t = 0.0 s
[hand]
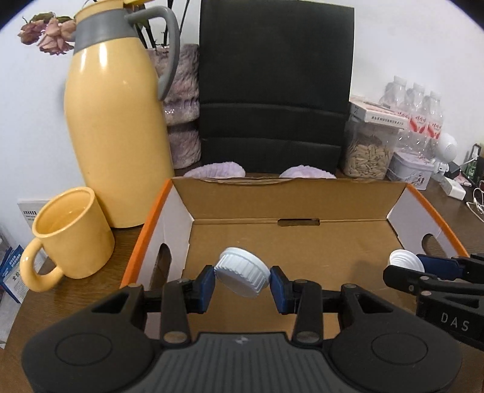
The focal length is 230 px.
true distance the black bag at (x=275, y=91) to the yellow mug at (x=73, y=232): 35 cm.
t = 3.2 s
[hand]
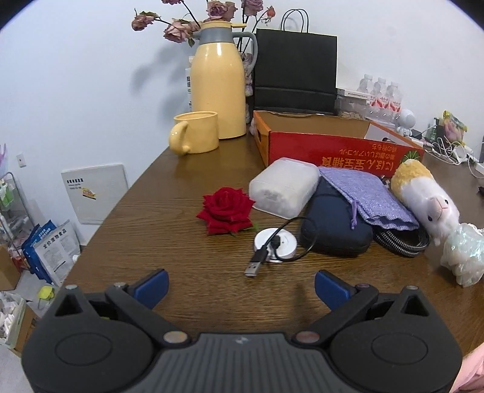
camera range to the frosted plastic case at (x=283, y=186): 24 cm.
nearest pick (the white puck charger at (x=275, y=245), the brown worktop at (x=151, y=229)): The white puck charger.
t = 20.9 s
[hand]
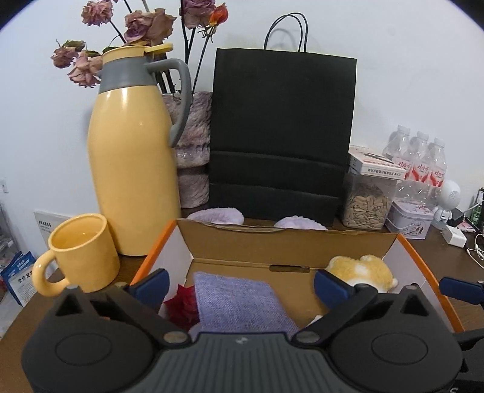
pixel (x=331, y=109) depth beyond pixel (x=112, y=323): 27 cm.
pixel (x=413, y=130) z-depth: 39 cm.
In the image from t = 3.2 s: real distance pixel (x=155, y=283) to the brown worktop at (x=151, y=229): 14 cm.
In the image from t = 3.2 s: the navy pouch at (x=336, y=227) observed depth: 19 cm.
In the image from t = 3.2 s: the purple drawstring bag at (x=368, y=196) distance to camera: 22 cm.
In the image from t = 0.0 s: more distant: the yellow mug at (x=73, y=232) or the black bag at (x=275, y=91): The black bag.
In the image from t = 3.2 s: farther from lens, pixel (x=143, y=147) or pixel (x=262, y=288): Pixel (x=143, y=147).
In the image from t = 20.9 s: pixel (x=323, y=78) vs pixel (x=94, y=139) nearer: Pixel (x=94, y=139).
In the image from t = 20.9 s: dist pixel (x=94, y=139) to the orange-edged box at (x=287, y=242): 30 cm.
